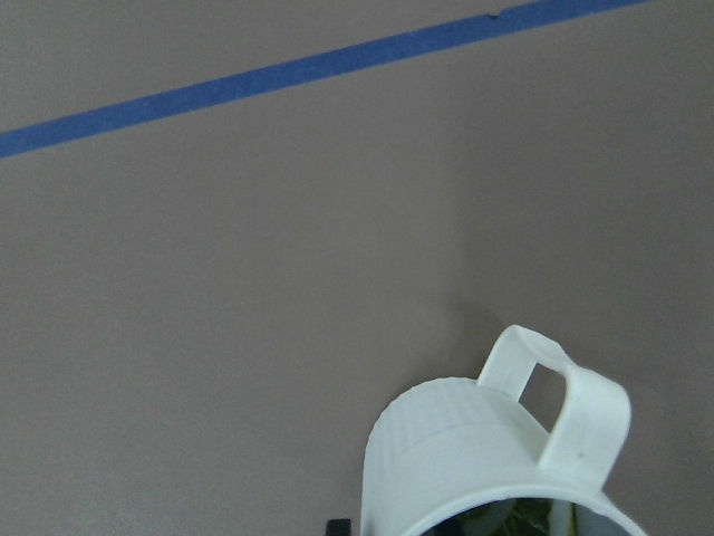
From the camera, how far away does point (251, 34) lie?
21.0 cm

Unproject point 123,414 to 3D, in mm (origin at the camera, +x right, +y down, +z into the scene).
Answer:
(-102, 63, 227)

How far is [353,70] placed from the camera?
0.211 meters

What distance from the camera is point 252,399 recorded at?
225 mm

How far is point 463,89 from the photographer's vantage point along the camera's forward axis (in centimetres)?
21.1

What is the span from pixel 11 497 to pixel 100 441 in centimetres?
5.0

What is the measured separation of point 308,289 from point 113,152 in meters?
0.099

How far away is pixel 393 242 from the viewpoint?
218 millimetres

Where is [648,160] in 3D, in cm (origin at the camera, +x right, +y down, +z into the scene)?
(12.0, -4.6, 21.3)

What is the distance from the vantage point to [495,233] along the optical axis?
0.711 ft

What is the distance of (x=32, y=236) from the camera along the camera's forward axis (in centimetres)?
22.0

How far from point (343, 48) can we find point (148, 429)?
18.2cm

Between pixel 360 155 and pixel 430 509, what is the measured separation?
0.448 feet

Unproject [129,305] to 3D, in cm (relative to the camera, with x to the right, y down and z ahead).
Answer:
(-9.7, 1.5, 22.2)

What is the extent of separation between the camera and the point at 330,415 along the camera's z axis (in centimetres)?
22.5

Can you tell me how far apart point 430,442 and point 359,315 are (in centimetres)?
7.0

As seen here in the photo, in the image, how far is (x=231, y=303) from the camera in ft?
0.726

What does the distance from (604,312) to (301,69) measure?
0.161 meters
